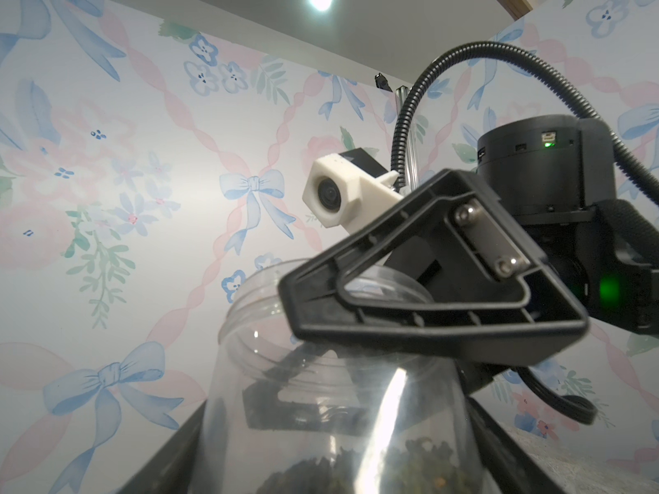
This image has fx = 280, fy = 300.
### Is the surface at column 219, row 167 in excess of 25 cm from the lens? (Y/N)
Y.

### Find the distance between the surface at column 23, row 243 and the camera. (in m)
0.407 m.

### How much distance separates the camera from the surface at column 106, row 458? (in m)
0.435 m.

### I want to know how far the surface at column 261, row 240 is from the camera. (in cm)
61.2 cm.

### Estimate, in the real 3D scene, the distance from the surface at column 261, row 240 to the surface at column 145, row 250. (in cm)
20.5 cm.

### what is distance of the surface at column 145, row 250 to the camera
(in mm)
489 mm.

